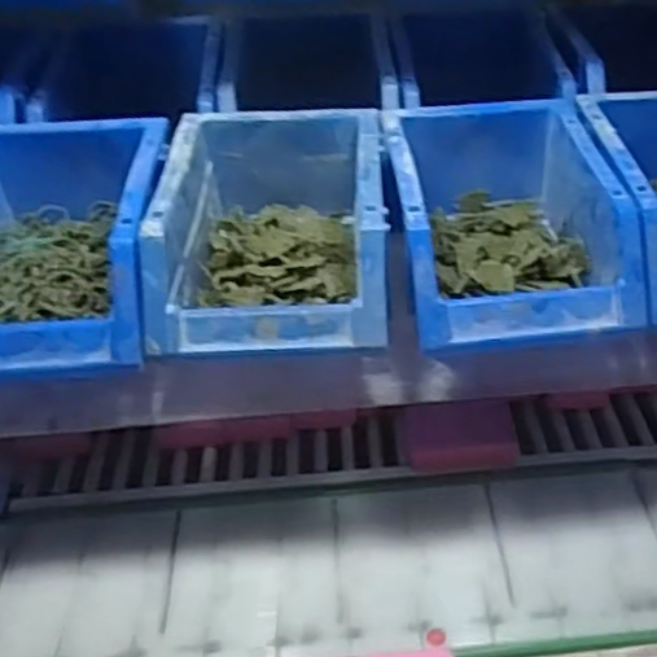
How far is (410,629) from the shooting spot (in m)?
0.440

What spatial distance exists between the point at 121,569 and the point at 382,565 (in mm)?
149

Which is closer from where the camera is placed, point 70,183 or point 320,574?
point 320,574

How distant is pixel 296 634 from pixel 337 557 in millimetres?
53

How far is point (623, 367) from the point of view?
448 mm

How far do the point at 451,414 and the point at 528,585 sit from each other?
5.51 inches

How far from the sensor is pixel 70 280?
0.493 metres

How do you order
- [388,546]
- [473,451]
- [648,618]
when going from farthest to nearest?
[473,451]
[388,546]
[648,618]

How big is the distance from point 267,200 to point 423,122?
4.51 inches

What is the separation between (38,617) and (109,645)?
0.047 meters

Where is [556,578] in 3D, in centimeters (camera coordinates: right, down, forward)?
(13.0, 14.3, 45.7)

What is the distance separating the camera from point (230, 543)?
49.7cm

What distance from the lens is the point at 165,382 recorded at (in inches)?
18.03

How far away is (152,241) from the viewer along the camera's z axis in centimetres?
43.0

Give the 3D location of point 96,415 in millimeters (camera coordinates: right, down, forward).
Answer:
(-121, 46, 455)

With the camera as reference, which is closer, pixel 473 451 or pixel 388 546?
pixel 388 546

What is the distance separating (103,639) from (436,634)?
6.97 inches

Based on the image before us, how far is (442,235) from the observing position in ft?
1.709

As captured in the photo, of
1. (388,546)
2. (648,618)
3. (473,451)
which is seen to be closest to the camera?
(648,618)

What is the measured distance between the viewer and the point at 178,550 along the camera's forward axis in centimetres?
49.5

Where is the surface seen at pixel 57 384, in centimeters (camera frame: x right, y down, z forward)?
(-14.0, 3.0, 45.3)

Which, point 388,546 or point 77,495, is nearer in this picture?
point 388,546

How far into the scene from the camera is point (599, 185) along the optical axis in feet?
1.493
